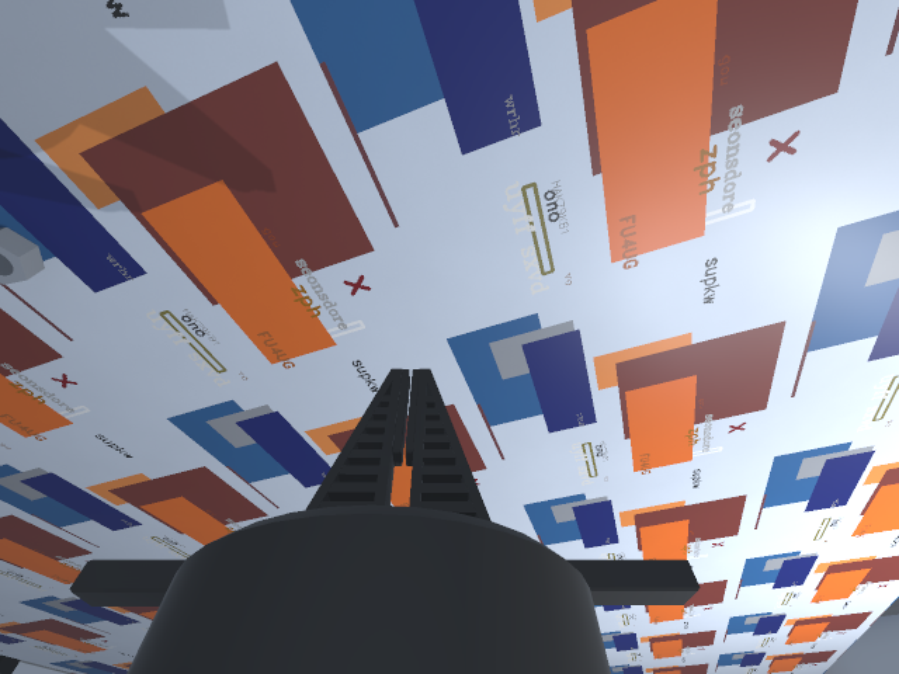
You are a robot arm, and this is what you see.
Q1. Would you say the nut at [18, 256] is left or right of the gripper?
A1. left

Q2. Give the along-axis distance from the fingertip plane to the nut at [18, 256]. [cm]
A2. 5.2 centimetres

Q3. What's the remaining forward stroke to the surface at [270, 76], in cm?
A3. 6.2 centimetres

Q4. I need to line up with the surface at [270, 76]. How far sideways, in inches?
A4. left by 1.8 inches

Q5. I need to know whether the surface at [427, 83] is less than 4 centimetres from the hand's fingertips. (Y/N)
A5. N

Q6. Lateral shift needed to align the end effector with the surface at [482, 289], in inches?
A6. right by 1.1 inches

